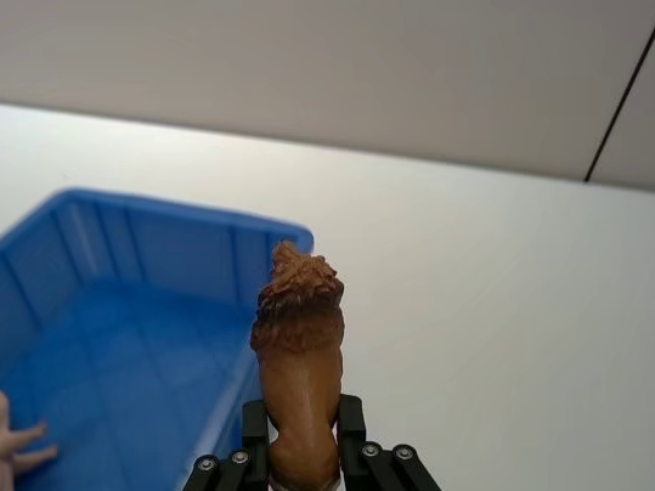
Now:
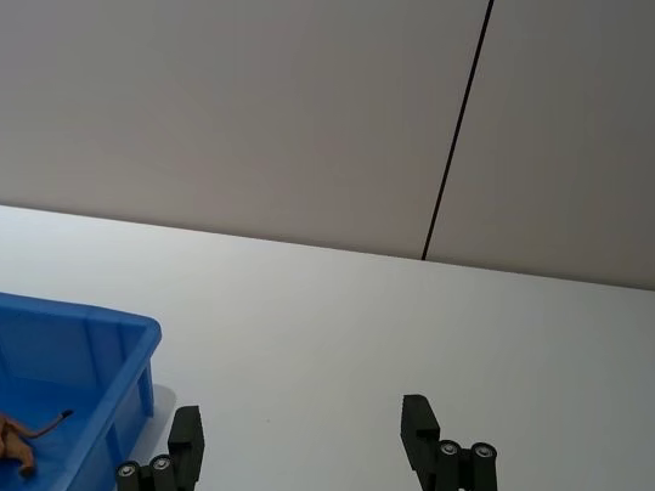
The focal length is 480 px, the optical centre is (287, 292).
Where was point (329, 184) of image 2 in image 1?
[482, 89]
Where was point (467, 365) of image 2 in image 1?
[654, 302]
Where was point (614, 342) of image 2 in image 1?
out of view
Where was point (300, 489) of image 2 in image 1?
[464, 423]
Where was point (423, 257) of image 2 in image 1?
[587, 177]
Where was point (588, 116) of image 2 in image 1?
out of view
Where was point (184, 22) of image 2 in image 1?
out of view
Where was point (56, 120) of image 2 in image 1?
[180, 23]
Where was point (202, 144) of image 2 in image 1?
[336, 43]
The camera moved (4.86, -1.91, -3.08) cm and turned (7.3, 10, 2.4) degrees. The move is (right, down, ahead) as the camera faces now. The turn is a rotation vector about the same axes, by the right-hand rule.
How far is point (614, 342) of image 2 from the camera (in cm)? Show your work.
In image 1: out of view, so can't triangulate
Estimated depth ≈ 45.6 cm
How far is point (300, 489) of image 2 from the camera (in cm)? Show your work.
In image 1: (464, 423)
Lens distortion: small
Without the rotation = (464, 423) rotated by (-7.3, -10, -2.4) degrees = (385, 477)
Disparity in x = 385 - 300 = 85 px
Pixels from centre = 385 - 287 = 98 px
Depth = (focal length * move right - pixels from centre * move ahead) / disparity = (480 * 4.86 - 98 * (-3.08)) / 85 = (2332.8 - (-301.84)) / 85 = 2634.64 / 85 = 31.0 cm
